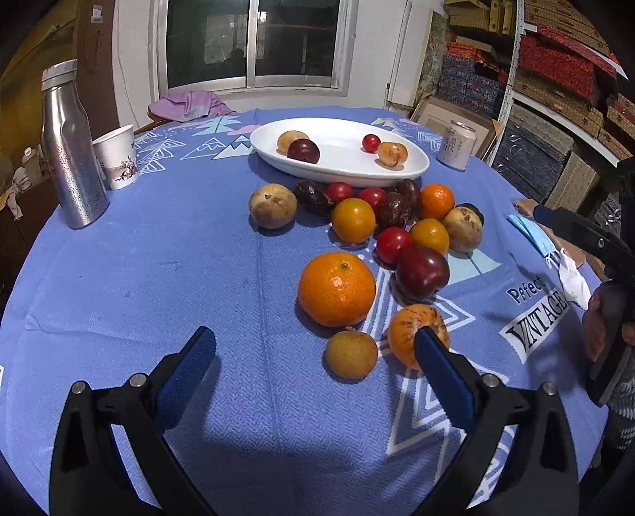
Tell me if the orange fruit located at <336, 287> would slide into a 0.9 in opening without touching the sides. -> No
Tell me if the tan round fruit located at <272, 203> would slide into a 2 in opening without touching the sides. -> Yes
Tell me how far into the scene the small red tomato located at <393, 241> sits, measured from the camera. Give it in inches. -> 7.3 in
